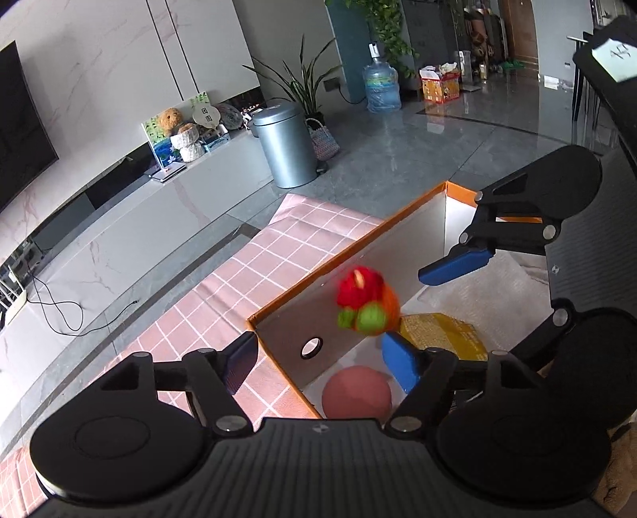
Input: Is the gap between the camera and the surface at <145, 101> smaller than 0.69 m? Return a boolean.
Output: false
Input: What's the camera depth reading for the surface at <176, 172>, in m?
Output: 1.220
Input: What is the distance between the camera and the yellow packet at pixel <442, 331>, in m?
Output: 0.192
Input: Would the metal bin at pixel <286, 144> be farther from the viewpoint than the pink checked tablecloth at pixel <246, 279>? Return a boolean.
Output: true
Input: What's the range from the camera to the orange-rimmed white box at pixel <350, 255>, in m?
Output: 0.196
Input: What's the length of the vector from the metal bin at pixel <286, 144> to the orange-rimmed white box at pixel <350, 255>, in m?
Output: 1.229
